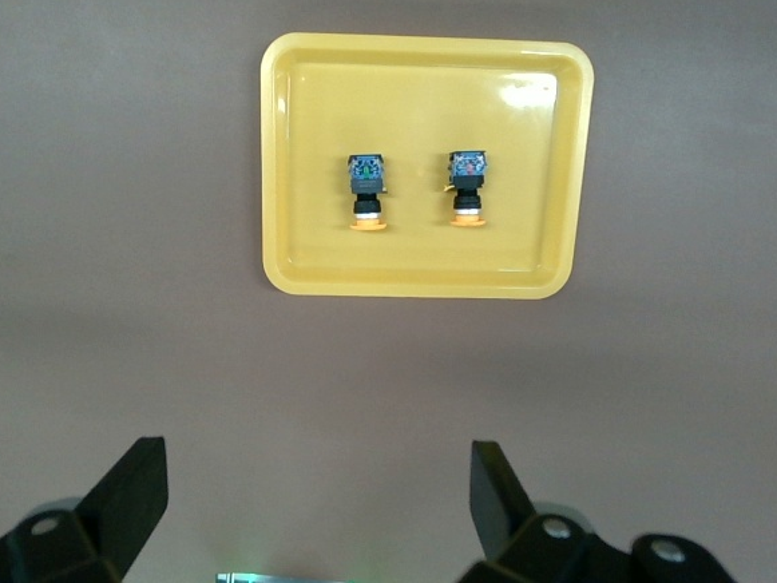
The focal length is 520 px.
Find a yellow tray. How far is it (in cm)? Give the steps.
Pixel: (412, 100)
Edges: (262, 162), (583, 172)
Apparent span = sqrt((583 - 262)^2 + (172 - 162)^2) = 321 px
Physical span ≈ 33.3 cm
Distance = focal length * physical span / apparent span = 520 * 33.3 / 321 = 53.9 cm
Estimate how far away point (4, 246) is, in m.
0.564
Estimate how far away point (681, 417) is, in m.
0.627
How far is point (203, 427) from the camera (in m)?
0.617
